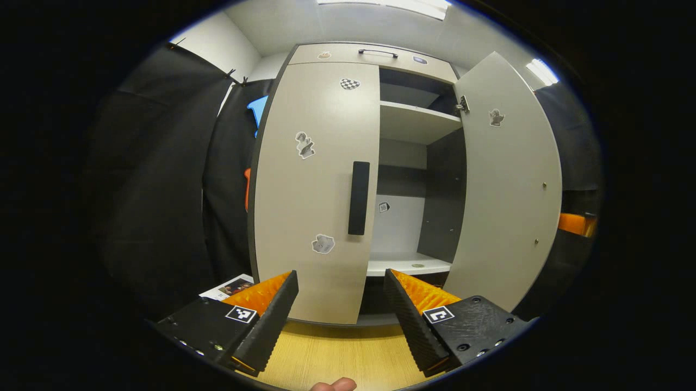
Estimate depth: the spot at (x=262, y=172). (Unit: metres) -> 0.319
Estimate depth: the spot at (x=277, y=226). (Unit: metres) -> 0.326
Estimate depth: the spot at (x=223, y=97). (Unit: metres) -> 0.622
Estimate depth: the spot at (x=473, y=201). (Unit: metres) -> 0.327
